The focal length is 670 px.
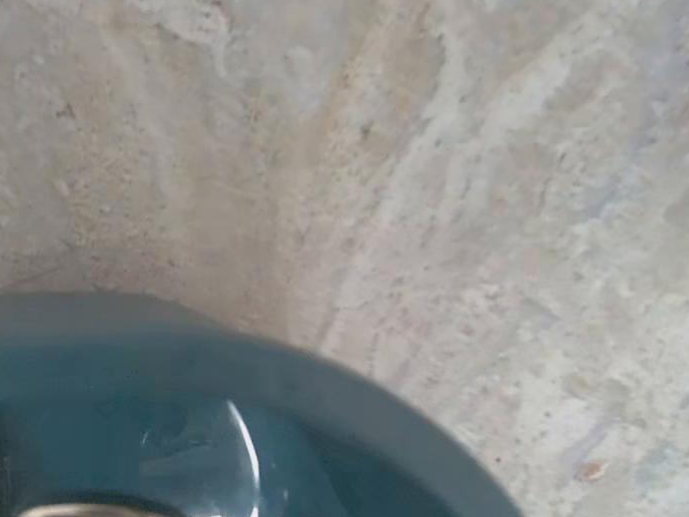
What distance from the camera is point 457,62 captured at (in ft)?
0.47

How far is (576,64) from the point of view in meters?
0.15

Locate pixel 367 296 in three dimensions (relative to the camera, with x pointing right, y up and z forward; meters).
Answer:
(0.003, -0.007, 0.146)

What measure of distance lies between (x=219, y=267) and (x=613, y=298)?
80 mm

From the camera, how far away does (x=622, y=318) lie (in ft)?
0.55

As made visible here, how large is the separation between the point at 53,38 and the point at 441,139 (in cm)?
7.6

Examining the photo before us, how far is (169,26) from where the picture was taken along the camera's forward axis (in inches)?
4.76

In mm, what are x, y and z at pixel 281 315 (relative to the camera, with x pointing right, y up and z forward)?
(-13, -11, 140)

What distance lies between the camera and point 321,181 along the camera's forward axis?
0.14 metres

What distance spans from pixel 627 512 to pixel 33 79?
0.15 meters

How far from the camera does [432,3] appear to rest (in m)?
0.14

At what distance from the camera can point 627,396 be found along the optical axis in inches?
6.80

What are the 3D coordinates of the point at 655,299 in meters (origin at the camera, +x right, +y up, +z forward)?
(0.057, -0.008, 0.170)

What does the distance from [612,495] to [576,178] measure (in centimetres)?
6.6

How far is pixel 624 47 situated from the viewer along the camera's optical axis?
155 mm

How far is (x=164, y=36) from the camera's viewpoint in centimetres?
12.1
